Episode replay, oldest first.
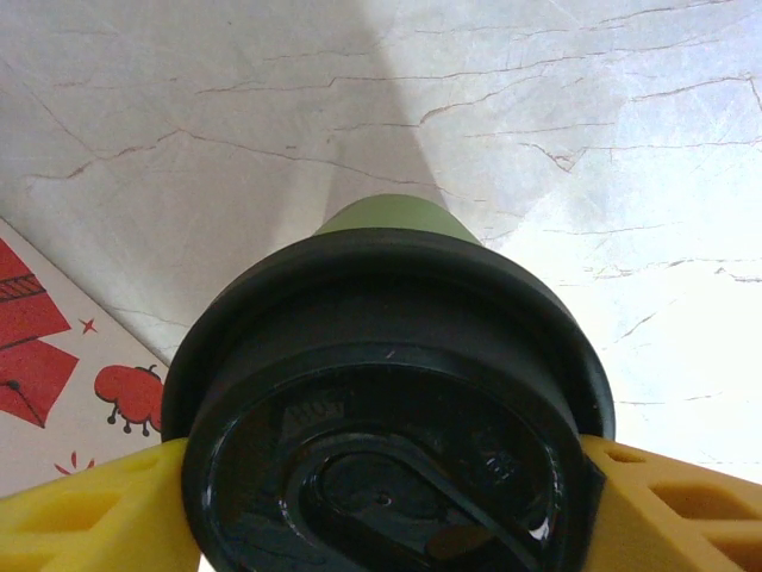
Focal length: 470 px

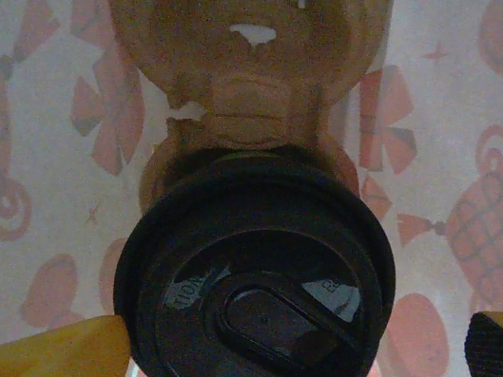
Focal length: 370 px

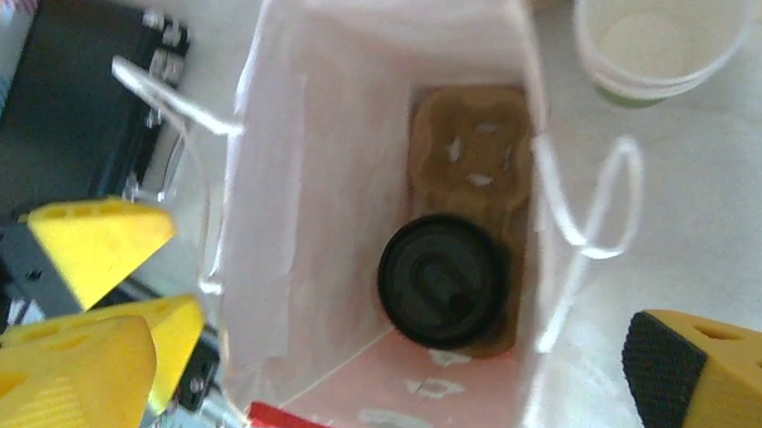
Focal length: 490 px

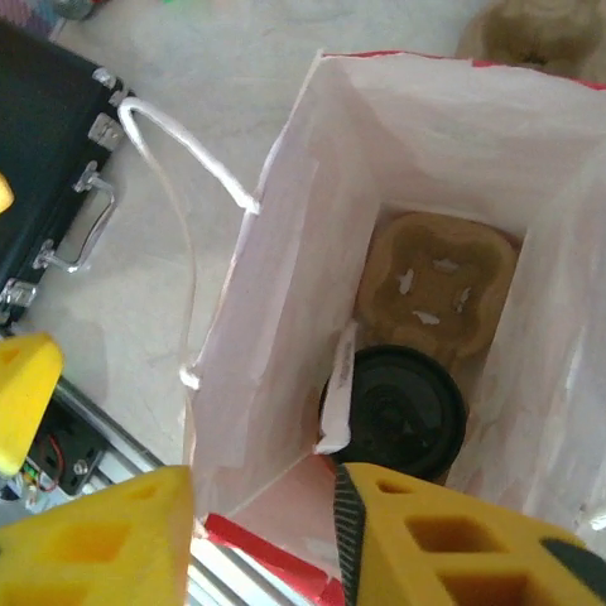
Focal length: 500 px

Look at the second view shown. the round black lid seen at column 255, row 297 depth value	9 centimetres.
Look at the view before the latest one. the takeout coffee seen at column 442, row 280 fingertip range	24 centimetres.
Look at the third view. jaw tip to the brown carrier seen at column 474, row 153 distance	36 centimetres.
